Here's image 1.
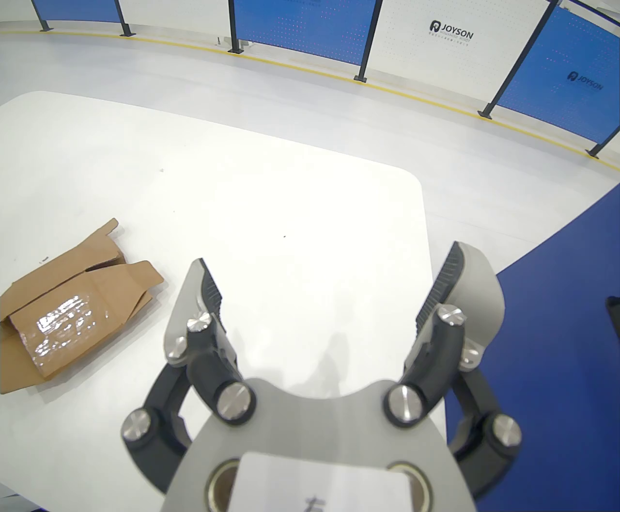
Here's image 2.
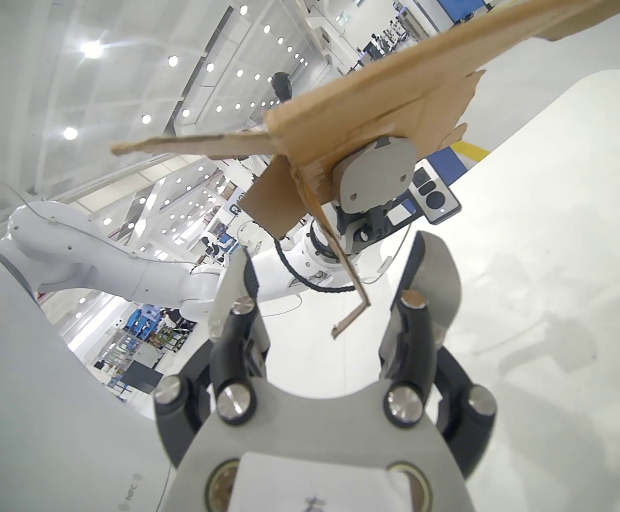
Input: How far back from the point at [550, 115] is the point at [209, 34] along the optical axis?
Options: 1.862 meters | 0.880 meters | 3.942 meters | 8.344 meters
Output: 3.942 meters
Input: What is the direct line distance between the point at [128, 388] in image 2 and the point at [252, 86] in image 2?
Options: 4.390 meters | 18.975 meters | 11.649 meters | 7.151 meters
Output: 7.151 meters
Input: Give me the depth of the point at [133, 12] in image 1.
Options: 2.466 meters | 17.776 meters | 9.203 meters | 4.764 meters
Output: 2.466 meters
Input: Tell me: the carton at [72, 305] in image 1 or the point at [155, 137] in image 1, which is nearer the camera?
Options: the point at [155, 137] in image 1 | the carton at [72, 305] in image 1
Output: the carton at [72, 305] in image 1
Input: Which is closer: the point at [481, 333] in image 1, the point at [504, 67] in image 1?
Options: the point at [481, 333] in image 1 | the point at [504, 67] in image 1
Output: the point at [481, 333] in image 1
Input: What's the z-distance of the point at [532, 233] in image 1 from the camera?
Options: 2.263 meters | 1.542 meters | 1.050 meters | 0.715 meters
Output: 1.542 meters
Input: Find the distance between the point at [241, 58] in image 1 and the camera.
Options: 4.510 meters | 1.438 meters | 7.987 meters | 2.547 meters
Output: 2.547 meters
